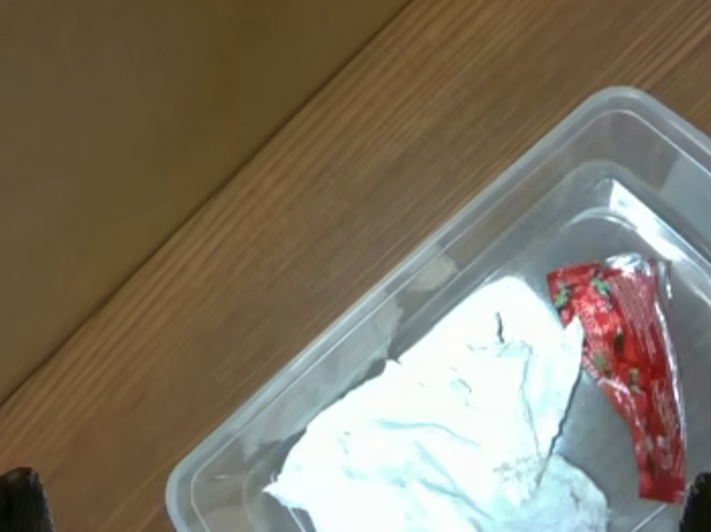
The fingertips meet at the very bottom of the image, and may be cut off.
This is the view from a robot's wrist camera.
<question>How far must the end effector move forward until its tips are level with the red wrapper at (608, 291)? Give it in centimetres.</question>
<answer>26.0 cm.</answer>
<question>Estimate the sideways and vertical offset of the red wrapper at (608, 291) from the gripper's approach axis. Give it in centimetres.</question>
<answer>Right 13.6 cm; down 9.7 cm.</answer>
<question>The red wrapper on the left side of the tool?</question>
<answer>No.</answer>
